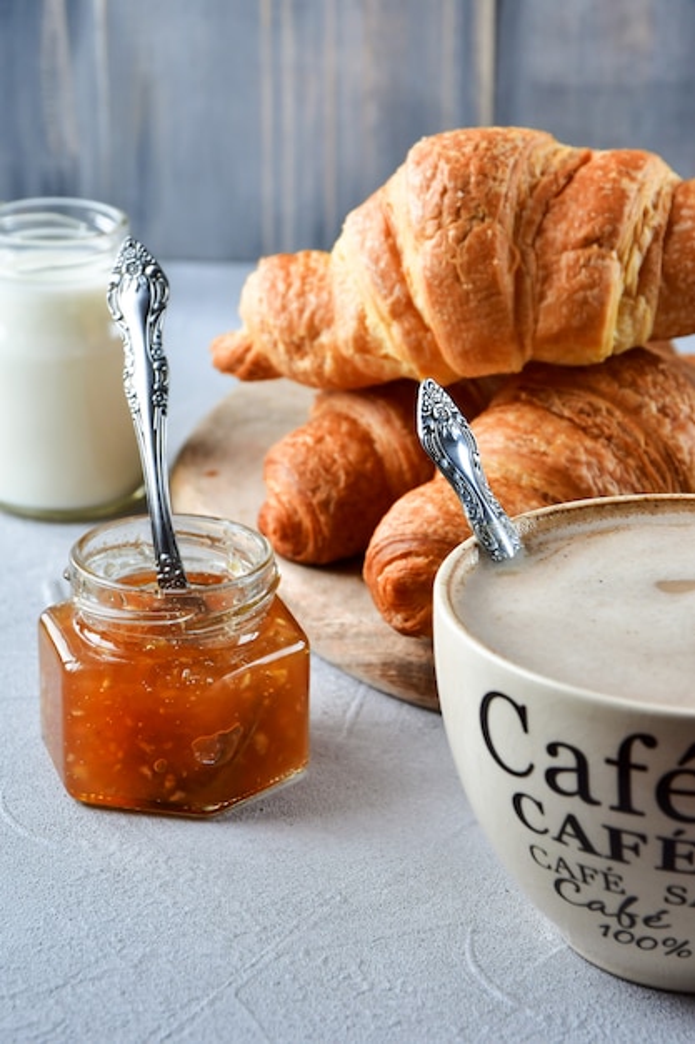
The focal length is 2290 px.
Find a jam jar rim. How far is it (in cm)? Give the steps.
Pixel: (182, 601)
Edges: (65, 572), (275, 569)
Apparent size = √((275 − 65)² + (572 − 569)²) = 210 px
Real size ≈ 4.5 cm
Depth = focal length × real size / apparent size = 2290 × 4.5 / 210 = 49.1 cm
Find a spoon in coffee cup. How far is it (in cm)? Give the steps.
Pixel: (464, 471)
Edges: (422, 382), (509, 559)
Apparent size = √((509 − 422)² + (559 − 382)²) = 197 px
Real size ≈ 3.9 cm
Depth = focal length × real size / apparent size = 2290 × 3.9 / 197 = 45.3 cm
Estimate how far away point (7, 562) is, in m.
0.595
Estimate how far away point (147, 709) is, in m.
0.475
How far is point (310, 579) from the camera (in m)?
0.563
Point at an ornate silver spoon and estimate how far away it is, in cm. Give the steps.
Pixel: (147, 391)
Edges: (130, 237), (170, 587)
Apparent size = √((170 − 130)² + (587 − 237)²) = 352 px
Real size ≈ 7.8 cm
Depth = focal length × real size / apparent size = 2290 × 7.8 / 352 = 50.7 cm
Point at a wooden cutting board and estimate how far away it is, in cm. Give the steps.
Pixel: (302, 587)
Edges: (212, 411), (429, 707)
Apparent size = √((429 − 212)² + (707 − 411)²) = 367 px
Real size ≈ 9.7 cm
Depth = focal length × real size / apparent size = 2290 × 9.7 / 367 = 60.5 cm
